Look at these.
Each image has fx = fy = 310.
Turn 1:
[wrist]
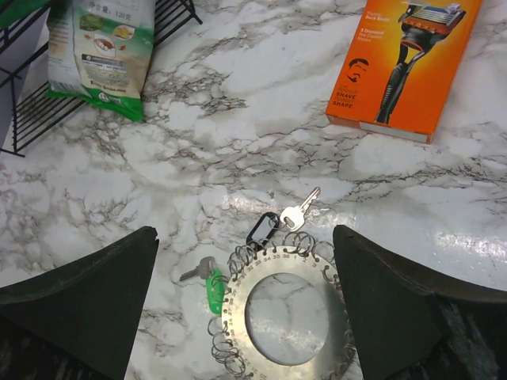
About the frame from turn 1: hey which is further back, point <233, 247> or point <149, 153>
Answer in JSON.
{"value": "point <149, 153>"}

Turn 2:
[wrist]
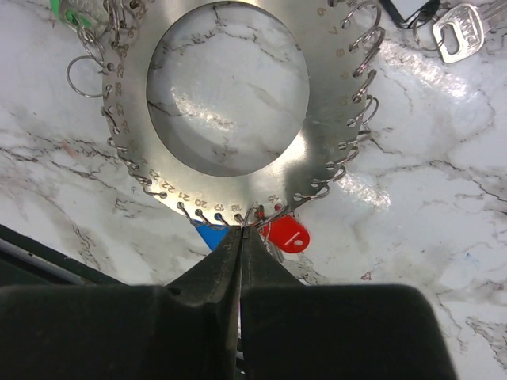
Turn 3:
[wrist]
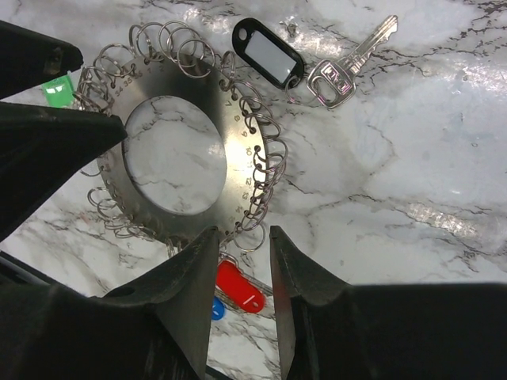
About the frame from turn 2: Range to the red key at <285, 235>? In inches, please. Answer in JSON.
{"value_in": 7.8}

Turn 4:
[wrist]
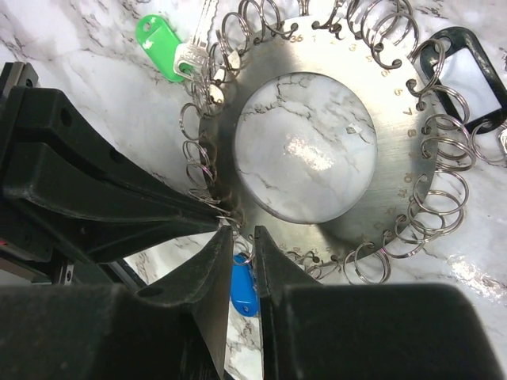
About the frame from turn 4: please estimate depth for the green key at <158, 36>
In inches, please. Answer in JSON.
{"value_in": 7.8}

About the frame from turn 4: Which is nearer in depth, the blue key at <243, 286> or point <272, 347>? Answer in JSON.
{"value": "point <272, 347>"}

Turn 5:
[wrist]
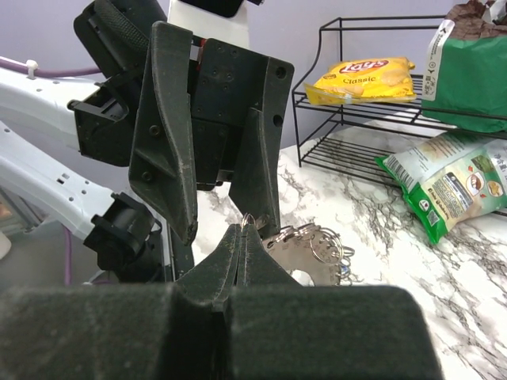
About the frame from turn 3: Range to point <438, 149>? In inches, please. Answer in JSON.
{"value_in": 6.4}

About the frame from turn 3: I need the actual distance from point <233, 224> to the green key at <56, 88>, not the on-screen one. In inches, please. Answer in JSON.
{"value_in": 6.7}

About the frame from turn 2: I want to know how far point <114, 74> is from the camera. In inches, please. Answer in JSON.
{"value_in": 6.8}

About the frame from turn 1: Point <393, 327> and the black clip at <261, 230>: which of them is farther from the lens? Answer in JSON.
{"value": "black clip at <261, 230>"}

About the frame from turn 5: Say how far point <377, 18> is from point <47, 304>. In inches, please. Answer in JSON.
{"value_in": 30.5}

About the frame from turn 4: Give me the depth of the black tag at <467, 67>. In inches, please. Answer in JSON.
{"value_in": 5.2}

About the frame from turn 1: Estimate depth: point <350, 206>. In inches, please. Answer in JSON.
{"value_in": 11.9}

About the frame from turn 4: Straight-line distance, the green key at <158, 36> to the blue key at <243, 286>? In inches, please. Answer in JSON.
{"value_in": 7.0}

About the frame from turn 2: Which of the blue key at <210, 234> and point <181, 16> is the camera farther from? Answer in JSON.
{"value": "blue key at <210, 234>"}

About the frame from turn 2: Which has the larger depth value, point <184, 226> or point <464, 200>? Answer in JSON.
{"value": "point <184, 226>"}

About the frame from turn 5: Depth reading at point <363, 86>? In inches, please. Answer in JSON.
{"value_in": 20.4}

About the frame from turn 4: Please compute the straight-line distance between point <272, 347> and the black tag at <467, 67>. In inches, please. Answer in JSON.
{"value_in": 5.6}

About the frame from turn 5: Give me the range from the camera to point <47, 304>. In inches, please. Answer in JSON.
{"value_in": 1.3}

